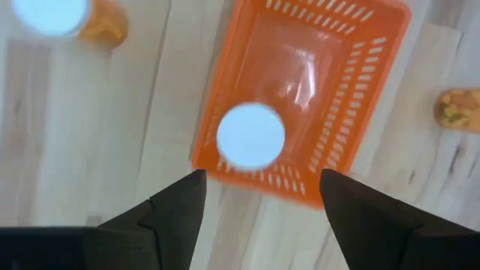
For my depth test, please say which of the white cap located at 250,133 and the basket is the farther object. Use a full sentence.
Between the white cap located at 250,133 and the basket, the greater distance from the camera belongs to the basket.
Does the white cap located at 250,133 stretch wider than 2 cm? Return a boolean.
true
